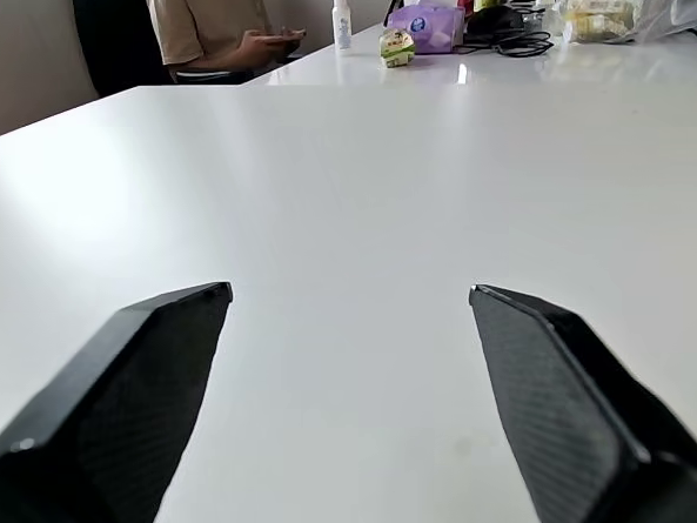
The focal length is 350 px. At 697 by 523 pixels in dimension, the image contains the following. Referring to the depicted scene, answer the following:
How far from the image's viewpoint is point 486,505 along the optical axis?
9.5 cm

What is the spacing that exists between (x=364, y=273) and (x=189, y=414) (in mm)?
119

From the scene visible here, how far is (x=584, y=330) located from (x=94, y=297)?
223mm

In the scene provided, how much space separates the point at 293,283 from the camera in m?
0.185

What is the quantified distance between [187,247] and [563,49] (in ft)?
1.855

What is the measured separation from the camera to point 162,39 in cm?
105.7

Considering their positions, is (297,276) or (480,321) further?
(297,276)

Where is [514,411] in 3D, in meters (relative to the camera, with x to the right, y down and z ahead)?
(0.035, 0.032, 0.073)

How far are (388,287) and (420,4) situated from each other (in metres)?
0.641

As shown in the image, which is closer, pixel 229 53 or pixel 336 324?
pixel 336 324

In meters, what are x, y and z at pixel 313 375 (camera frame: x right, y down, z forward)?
(-0.014, 0.045, 0.138)

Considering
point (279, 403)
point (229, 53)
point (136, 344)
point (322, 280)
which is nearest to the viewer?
point (136, 344)

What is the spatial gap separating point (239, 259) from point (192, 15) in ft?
3.811

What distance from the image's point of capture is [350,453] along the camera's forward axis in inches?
4.42

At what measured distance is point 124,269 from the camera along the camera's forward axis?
0.214 metres

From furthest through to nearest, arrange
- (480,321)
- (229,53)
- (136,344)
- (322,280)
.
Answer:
(229,53) → (322,280) → (480,321) → (136,344)

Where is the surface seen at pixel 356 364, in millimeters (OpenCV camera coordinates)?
(3, 41, 140)

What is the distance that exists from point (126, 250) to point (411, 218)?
181 millimetres

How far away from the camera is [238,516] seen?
10.0 cm

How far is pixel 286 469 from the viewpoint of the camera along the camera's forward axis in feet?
0.361

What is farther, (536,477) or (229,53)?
(229,53)

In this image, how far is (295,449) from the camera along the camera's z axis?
0.115 m

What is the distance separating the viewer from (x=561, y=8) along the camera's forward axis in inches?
24.49
